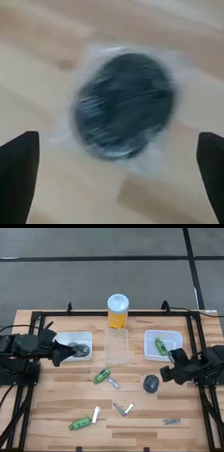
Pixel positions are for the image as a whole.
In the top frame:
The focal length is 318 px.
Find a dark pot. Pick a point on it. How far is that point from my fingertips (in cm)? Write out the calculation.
Where the fingertips would meet: pixel (118, 144), depth ≈ 10.9 cm
Dark pot: pixel (124, 104), depth ≈ 27.5 cm
Forward = object depth - fingertip depth = 27.5 - 10.9 = 16.6 cm
Right of the fingertips ≈ 2.1 cm
Down from the fingertips ≈ -0.6 cm
Total distance = √(forward² + right² + down²) = √(16.6² + 2.1² + (-0.6)²) = 16.7 cm
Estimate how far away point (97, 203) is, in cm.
28.8
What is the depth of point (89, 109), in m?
0.288
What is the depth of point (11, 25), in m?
0.319
